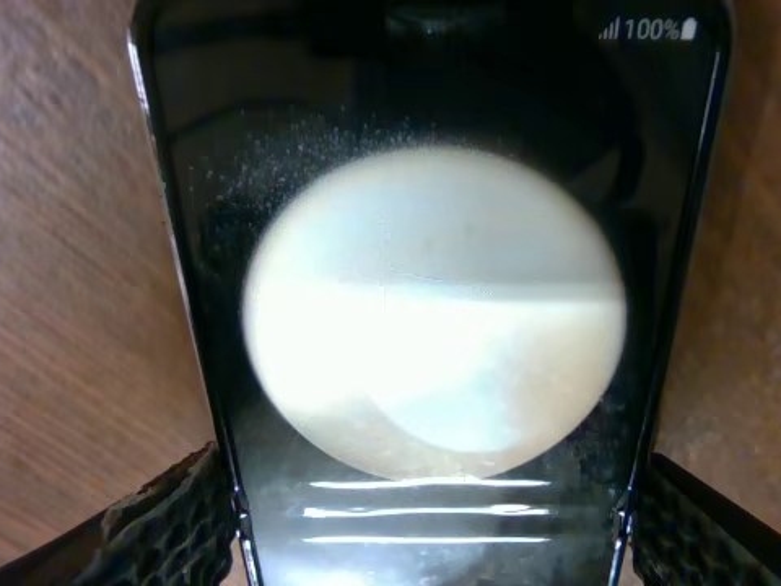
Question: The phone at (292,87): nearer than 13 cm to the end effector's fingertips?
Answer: yep

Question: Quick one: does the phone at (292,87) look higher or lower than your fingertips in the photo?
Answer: higher

